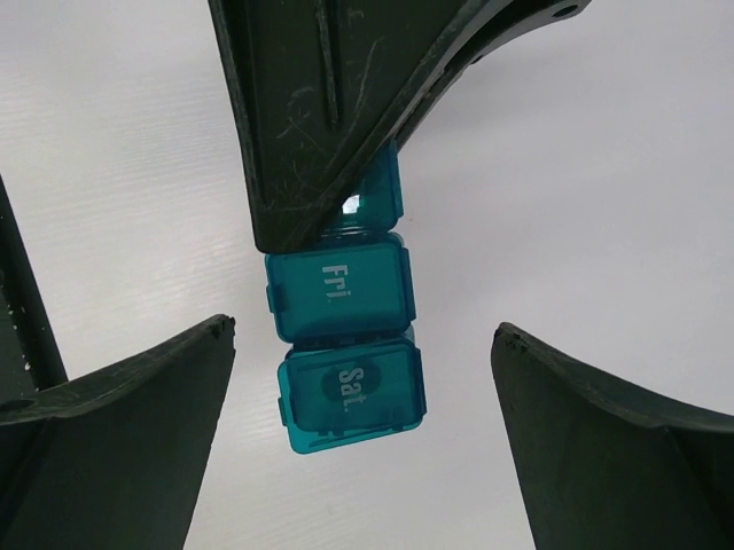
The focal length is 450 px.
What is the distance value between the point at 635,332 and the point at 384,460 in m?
0.237

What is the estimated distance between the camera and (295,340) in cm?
12.2

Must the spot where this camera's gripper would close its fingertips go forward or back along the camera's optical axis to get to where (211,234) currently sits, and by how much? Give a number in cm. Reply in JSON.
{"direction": "forward", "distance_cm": 15.9}

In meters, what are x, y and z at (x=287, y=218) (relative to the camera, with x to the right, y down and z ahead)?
(-0.020, -0.014, 0.112)

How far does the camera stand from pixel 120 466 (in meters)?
0.083

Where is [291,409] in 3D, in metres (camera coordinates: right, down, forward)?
(-0.021, 0.037, 0.121)

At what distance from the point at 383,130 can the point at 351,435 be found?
0.265 ft

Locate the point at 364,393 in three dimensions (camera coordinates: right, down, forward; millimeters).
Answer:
(-1, 32, 122)

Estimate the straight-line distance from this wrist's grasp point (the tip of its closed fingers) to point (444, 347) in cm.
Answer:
20.9

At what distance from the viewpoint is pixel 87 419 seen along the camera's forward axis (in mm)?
73

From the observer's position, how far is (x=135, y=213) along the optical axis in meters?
0.299

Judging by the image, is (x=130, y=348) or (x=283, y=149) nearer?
(x=283, y=149)

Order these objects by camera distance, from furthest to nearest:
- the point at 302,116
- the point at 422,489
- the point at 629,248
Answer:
1. the point at 629,248
2. the point at 422,489
3. the point at 302,116

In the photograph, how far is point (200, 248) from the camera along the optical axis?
1.009ft

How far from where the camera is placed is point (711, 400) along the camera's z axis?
400mm

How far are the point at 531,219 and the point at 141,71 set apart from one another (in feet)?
0.983

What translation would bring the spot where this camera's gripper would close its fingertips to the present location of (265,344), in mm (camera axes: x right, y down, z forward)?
(-71, 32, 170)

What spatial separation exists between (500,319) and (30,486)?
329 millimetres

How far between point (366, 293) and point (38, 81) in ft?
0.970

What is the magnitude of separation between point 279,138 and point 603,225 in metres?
0.337

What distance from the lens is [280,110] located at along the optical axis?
0.347 feet

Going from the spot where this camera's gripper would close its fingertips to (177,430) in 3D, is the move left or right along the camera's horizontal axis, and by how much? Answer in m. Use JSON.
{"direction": "left", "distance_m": 0.043}

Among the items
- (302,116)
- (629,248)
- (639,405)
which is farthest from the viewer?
(629,248)

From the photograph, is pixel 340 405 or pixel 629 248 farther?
pixel 629 248

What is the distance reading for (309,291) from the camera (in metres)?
0.118

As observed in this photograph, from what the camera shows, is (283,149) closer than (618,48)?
Yes

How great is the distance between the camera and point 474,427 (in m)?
0.354
